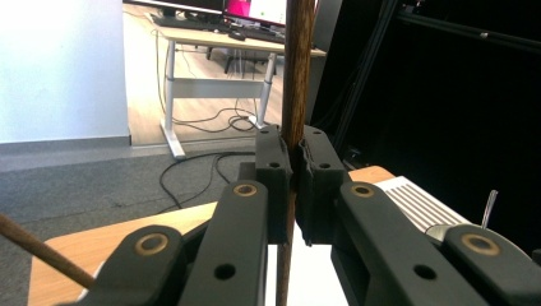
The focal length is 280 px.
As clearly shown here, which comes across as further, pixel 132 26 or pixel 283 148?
pixel 132 26

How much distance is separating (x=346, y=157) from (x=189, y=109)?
4.505 ft

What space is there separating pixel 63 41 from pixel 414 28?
5.679 feet

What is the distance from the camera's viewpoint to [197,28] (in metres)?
1.54

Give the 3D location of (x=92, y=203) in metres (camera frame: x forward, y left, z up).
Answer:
(1.282, 0.829, -0.237)

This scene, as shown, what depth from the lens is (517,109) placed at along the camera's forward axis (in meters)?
1.10

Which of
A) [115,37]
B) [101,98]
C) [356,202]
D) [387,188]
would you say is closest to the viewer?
[356,202]

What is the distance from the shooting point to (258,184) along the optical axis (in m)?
0.08

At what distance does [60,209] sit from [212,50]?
3187 millimetres

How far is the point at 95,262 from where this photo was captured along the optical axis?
1.250 ft

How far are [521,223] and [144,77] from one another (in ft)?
9.90

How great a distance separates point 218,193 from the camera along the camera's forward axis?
152.9 cm

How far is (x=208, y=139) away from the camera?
6.573 feet

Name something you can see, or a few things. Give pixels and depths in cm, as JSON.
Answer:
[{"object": "smooth dark wooden chopstick", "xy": [296, 77], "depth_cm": 9.0}]

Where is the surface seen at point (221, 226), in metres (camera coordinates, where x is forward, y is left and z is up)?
(0.062, 0.011, -0.017)

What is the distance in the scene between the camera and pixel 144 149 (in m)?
1.73

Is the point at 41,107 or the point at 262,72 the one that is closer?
the point at 41,107

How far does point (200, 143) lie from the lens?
1935 millimetres
